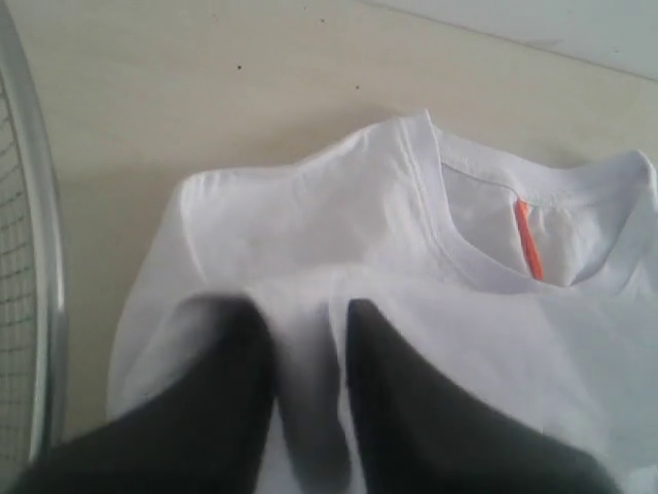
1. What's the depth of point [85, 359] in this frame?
0.174 metres
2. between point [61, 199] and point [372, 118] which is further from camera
point [372, 118]
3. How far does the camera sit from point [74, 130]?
0.191 metres
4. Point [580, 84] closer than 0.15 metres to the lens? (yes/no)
no
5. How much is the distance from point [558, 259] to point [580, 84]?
0.137 metres
